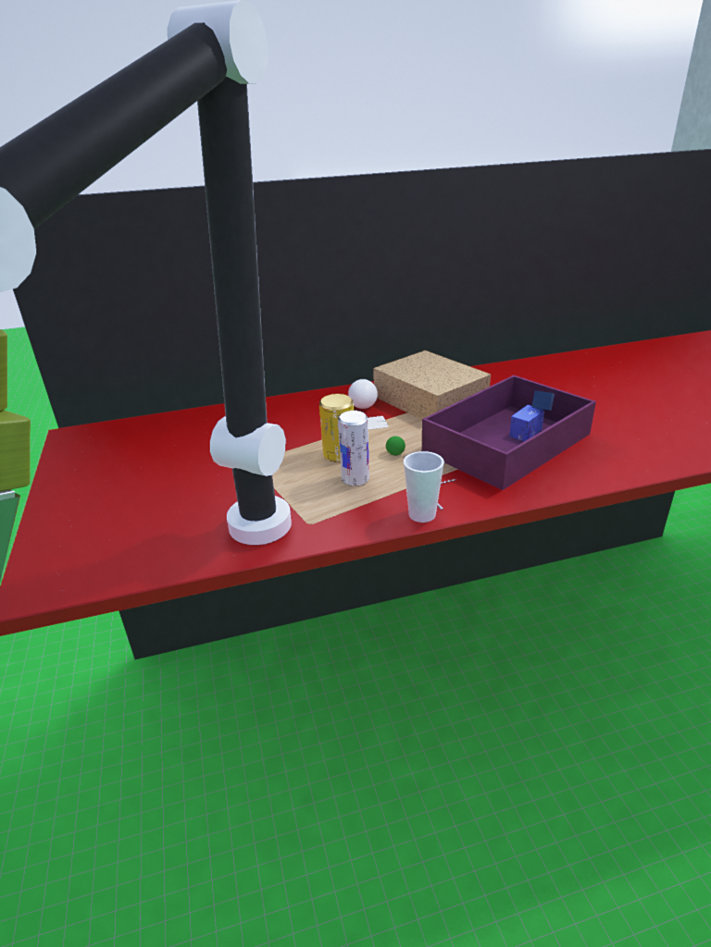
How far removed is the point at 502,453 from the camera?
42.37 inches

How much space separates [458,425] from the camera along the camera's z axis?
1.283 meters

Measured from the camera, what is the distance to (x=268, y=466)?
0.938 m

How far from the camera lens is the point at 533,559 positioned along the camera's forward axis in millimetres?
2263

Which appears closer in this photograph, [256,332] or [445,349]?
[256,332]

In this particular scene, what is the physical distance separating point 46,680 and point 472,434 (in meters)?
1.551

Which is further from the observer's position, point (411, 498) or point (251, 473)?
point (411, 498)

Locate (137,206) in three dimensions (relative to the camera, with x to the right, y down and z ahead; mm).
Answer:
(-476, -583, 1334)

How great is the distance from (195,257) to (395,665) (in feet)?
4.292

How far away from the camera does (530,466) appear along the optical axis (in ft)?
3.769

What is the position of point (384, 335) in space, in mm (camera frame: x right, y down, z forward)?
(79, -374, 1648)

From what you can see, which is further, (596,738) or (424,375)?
(596,738)

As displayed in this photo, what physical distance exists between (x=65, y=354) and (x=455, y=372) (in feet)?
3.015

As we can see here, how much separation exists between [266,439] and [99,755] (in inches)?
49.90

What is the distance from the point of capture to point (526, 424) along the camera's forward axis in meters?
1.232

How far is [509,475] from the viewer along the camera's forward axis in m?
1.106

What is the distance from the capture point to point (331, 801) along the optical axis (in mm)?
1552
